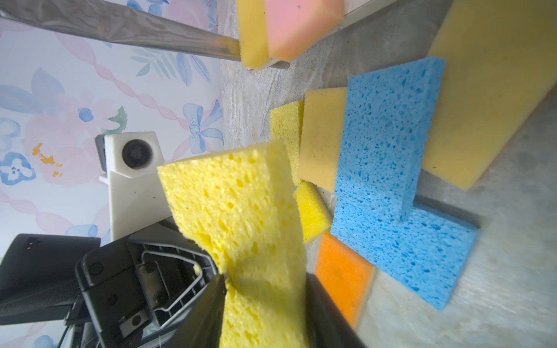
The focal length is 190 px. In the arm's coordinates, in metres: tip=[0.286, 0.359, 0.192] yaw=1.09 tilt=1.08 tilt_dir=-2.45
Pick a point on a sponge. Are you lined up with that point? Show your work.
Sponge: pixel (235, 205)
Going straight down, the gripper lands at: (415, 222)
Error right in the image ≈ 0.004 m
Error up in the image ≈ 0.040 m
Image right, in the arm's axes = (cos(yaw), sin(yaw)) = (cos(1.09), sin(1.09)) = (0.462, 0.887)
Image up, in the arm's axes = (-sin(yaw), cos(yaw)) = (-0.887, 0.462)
Move = error right × image right + error up × image up = 0.004 × (0.462, 0.887) + 0.040 × (-0.887, 0.462) = (-0.034, 0.022) m
New position = tip + move = (0.286, 0.359) + (-0.034, 0.022) = (0.252, 0.381) m
Length of the move = √((-0.034)² + 0.022²) = 0.040 m
Lined up (within 0.02 m)? 0.040 ≥ 0.02, so no
